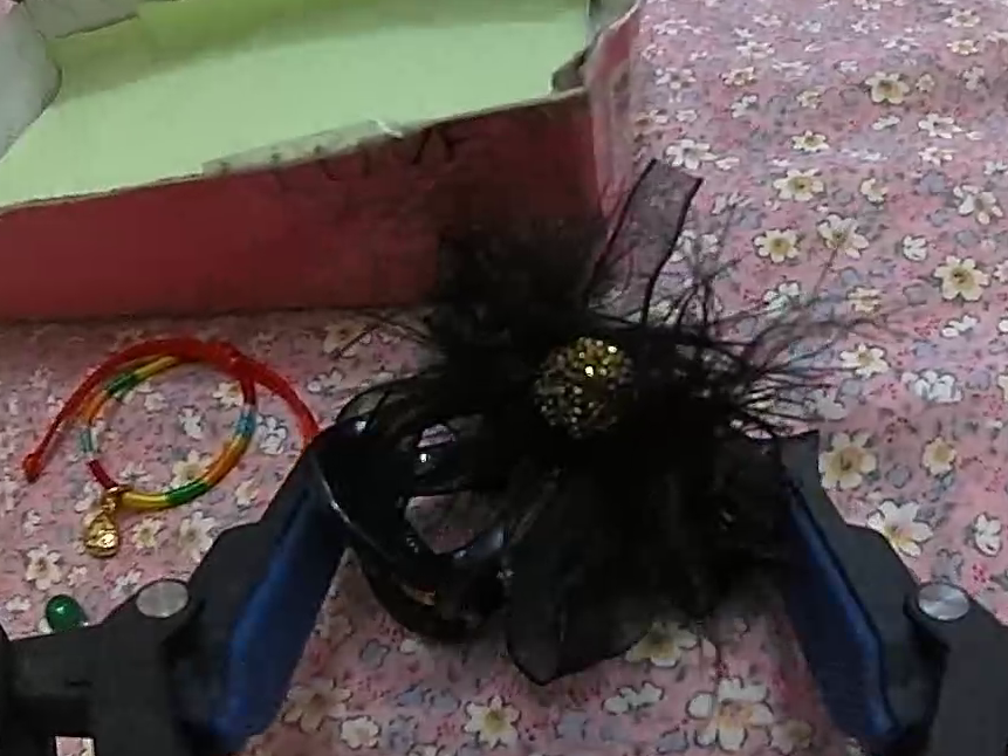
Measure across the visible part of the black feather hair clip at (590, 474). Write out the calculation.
Physical size ≈ 6.7 cm
Edges: (488, 237), (653, 620)
Apparent size = √((653 - 488)² + (620 - 237)²) = 417 px
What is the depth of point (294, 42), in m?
0.26
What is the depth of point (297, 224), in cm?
14.2
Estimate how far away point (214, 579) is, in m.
0.07
